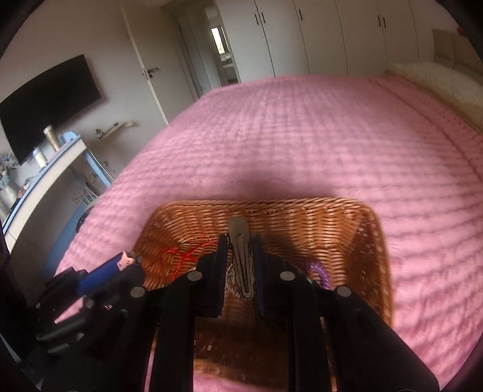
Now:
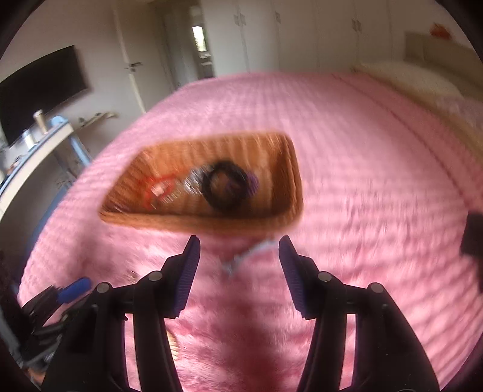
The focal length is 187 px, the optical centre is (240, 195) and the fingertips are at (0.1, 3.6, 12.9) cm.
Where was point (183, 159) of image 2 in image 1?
[219, 227]
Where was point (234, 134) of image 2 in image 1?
[294, 200]
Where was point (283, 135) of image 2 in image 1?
[367, 209]
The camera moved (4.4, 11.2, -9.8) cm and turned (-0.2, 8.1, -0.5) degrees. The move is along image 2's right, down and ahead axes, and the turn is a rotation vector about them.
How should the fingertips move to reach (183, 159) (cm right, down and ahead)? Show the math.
Match in image 1: (219, 227)
Lens distortion: small
Corrected for the turn = (219, 227) rotated by (0.2, -8.1, 0.5) degrees = (191, 227)
Parallax in y = 227 - 159 = 68 px
Pixels from centre = 227 - 195 = 32 px
Depth = (focal length × move down - pixels from centre × move ahead) / parallax = (187 × 11.2 - 32 × (-9.8)) / 68 = (2094.4 - (-313.6)) / 68 = 2408 / 68 = 35.4 cm
Right of the camera ≈ -11.3 cm
Down from the camera ≈ -7.1 cm
From the fingertips = (right, down, depth) - fingertips = (-11.3, -7.1, 35.4) - (0.1, 3.6, 12.9) = (-11.4, -10.7, 22.5) cm
Would the fingertips close on that exact spot? no
